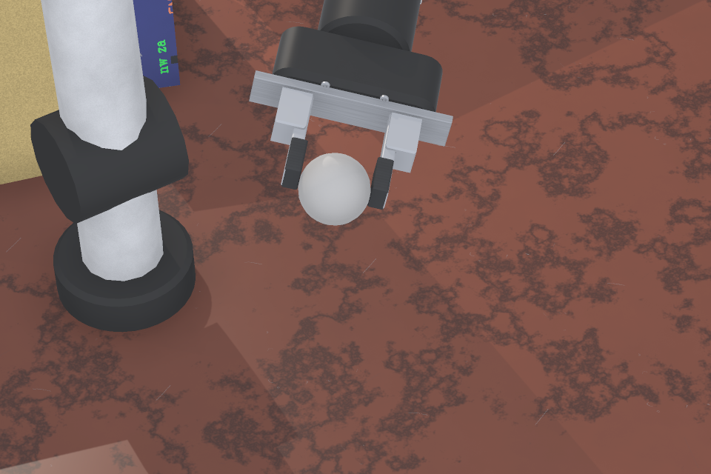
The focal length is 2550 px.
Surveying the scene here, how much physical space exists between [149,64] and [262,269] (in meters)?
0.217

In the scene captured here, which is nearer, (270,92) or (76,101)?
(270,92)

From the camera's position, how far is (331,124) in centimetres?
197.5

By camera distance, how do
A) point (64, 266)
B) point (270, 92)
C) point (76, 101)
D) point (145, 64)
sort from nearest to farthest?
point (270, 92) < point (76, 101) < point (64, 266) < point (145, 64)

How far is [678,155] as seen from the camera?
194.3 cm

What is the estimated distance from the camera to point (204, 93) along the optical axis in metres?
2.003

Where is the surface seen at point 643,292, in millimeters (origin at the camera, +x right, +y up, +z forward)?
(208, -40, 1848)

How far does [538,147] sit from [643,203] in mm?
98

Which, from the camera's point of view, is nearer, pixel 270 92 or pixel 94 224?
pixel 270 92

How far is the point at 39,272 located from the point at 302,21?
33.1 cm

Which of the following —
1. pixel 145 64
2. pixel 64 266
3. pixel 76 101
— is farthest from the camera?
pixel 145 64

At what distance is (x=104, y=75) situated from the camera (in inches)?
66.18

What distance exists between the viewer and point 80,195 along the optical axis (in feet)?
5.655

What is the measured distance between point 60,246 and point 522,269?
0.337 metres

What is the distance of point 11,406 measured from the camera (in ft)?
5.861

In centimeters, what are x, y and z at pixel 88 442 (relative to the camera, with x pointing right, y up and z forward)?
(-18.5, -14.2, 176.3)

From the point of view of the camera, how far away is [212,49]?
203.7cm

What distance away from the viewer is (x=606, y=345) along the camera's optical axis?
1813mm

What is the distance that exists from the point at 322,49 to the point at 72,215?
1.211 ft

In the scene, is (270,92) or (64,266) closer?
(270,92)

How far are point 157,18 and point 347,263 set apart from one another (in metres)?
0.251

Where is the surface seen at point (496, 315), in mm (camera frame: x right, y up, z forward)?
(102, -56, 1836)

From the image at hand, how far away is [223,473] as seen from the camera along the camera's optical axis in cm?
174.2
